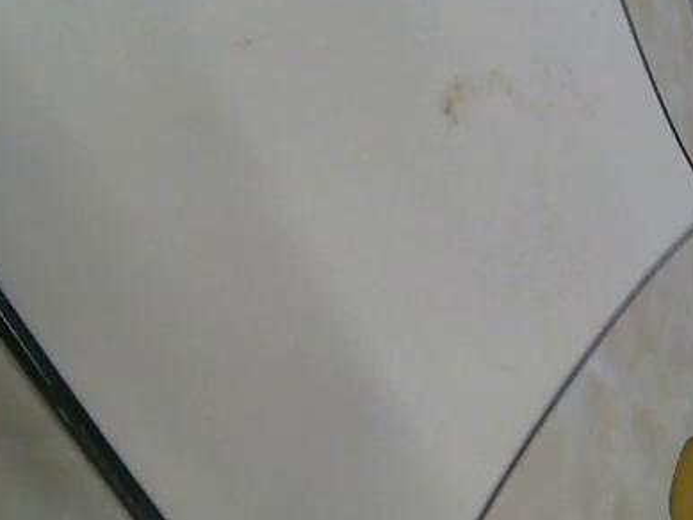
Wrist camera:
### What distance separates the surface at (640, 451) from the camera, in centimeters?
27.7 centimeters.

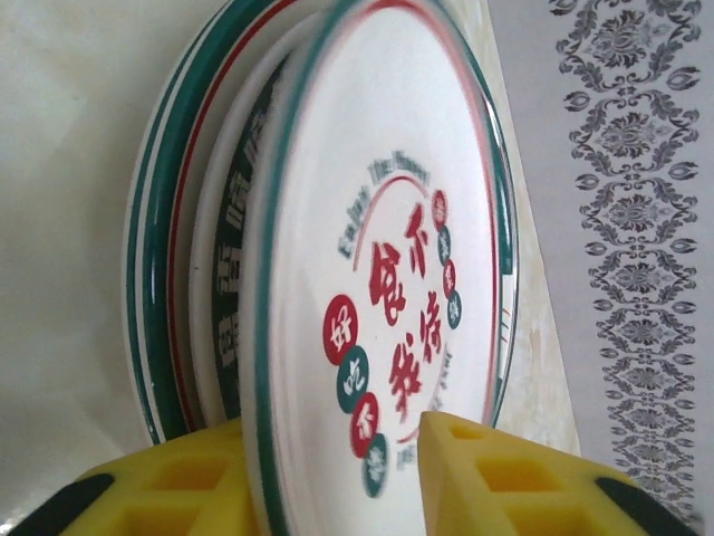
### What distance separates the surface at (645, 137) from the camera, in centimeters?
27.9 centimeters.

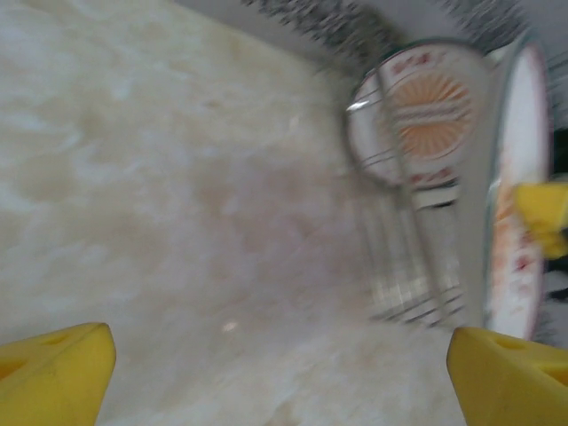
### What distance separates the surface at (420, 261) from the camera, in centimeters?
59.2 centimeters.

